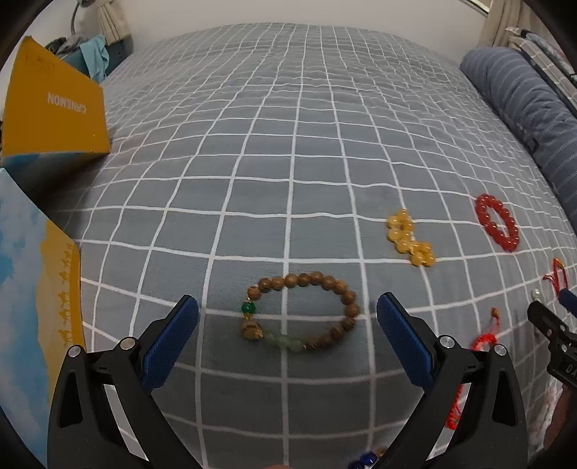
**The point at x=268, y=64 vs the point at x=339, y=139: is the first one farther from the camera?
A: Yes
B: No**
A

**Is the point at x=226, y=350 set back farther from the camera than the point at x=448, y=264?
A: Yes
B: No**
B

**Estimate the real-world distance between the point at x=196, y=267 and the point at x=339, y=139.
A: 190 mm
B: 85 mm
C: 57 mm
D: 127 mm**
A

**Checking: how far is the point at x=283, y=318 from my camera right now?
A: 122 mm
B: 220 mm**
A

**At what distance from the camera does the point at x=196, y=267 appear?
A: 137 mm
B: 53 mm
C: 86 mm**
A

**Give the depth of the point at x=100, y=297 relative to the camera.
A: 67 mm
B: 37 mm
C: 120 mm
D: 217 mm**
C

